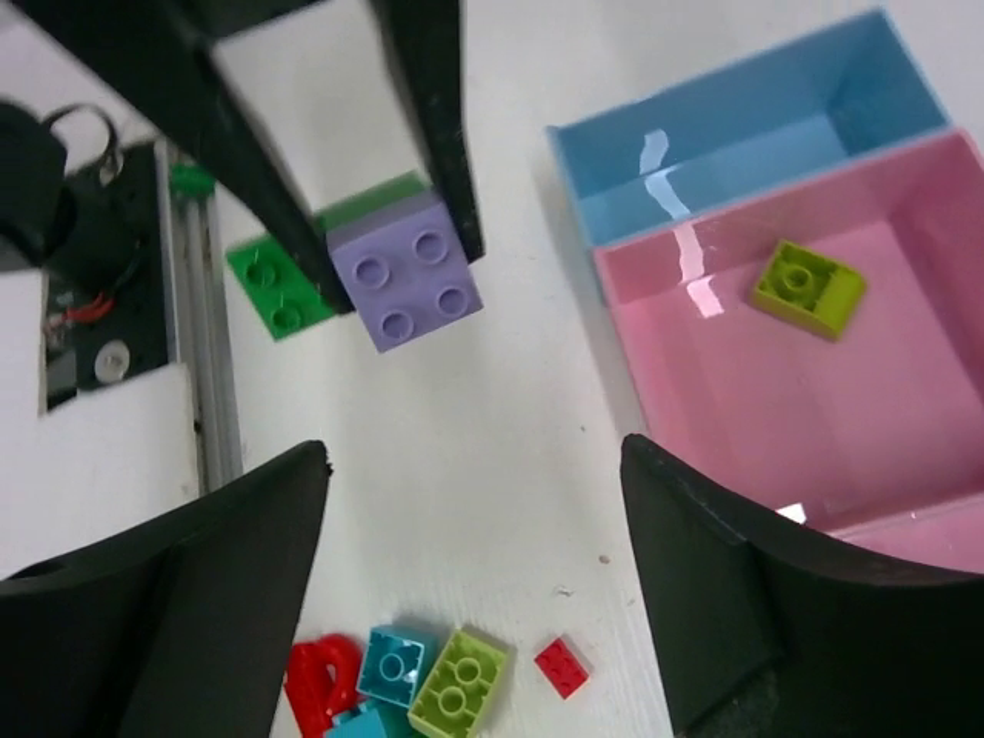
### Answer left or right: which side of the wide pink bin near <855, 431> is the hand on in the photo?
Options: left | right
left

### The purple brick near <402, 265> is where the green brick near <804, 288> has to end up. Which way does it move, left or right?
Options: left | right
left

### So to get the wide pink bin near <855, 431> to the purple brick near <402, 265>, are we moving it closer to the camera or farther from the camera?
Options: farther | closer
closer

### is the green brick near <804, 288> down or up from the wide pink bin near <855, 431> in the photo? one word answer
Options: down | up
up

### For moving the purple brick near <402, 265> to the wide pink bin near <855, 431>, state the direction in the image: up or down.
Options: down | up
down

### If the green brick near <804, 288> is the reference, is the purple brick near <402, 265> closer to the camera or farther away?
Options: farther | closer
closer

